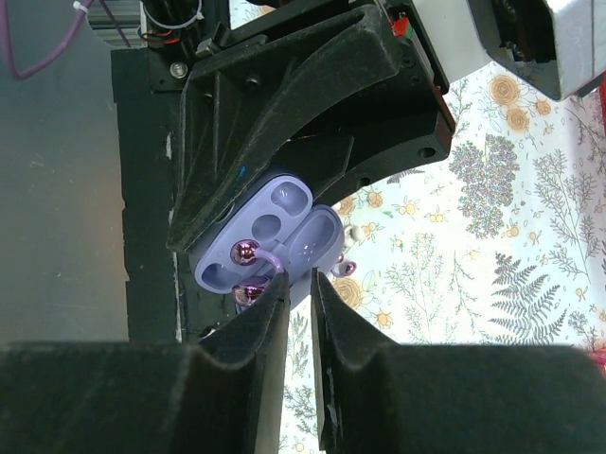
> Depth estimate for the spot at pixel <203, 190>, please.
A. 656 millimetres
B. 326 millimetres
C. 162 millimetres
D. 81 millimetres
C
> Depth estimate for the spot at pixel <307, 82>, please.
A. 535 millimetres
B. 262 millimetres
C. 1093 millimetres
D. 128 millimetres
D
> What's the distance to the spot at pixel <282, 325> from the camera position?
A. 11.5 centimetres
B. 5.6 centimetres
A
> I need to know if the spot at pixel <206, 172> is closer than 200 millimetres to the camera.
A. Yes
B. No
A
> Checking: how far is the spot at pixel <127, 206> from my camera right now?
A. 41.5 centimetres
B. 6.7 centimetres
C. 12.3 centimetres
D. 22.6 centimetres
A
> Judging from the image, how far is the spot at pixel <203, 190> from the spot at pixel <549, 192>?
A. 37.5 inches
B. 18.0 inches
B
